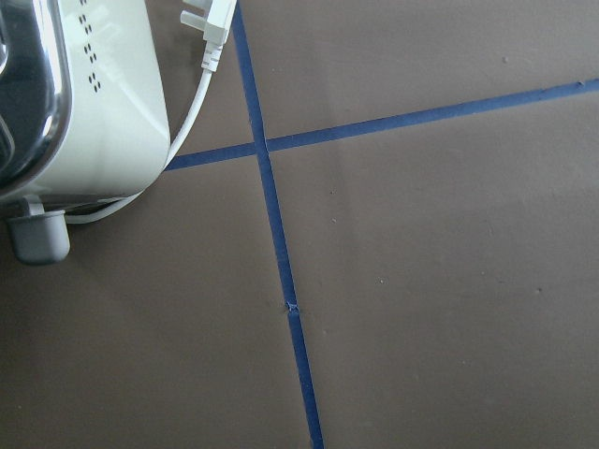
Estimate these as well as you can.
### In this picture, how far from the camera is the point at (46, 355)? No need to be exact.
~14 inches.

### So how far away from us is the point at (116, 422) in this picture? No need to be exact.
~14 inches.

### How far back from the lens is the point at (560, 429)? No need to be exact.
~14 inches.

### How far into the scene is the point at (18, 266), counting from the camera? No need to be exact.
~14 inches.

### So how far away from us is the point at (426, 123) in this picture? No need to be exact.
~14 inches.

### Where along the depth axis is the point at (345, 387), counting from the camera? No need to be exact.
~14 inches.

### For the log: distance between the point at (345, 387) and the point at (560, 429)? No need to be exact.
~7 inches.

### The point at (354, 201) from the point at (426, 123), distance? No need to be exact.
~3 inches.

